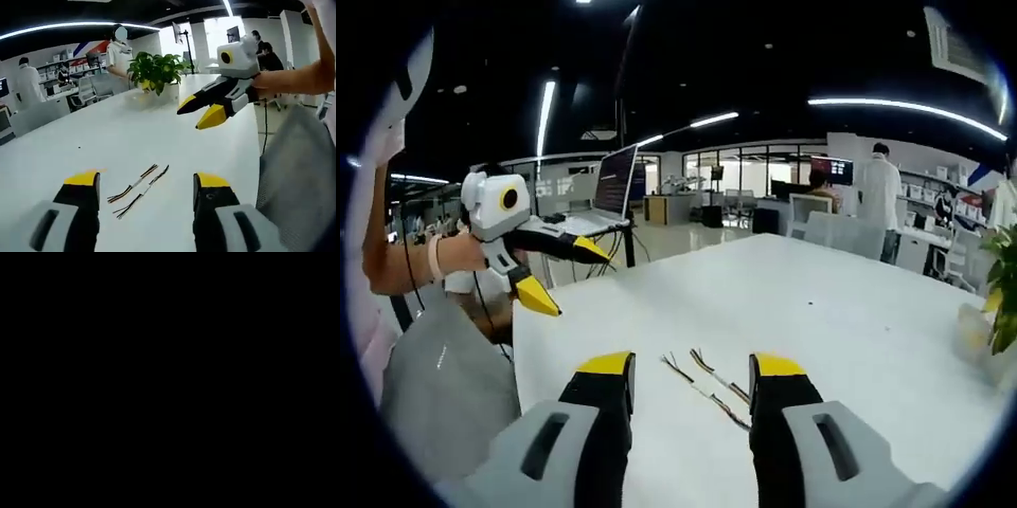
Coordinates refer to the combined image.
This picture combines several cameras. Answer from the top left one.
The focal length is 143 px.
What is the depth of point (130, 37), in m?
6.473
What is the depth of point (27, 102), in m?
1.777
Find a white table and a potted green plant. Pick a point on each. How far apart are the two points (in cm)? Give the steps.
White table: at (136, 129), depth ≈ 60.2 cm
Potted green plant: at (156, 72), depth ≈ 79.1 cm
Difference across the image ≈ 31.0 cm
Depth difference = 79.1 − 60.2 = 18.9 cm
Distance = √(difference across the image² + depth difference²) = √(31.0² + 18.9²) = 36.3 cm
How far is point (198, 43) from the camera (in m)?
5.171
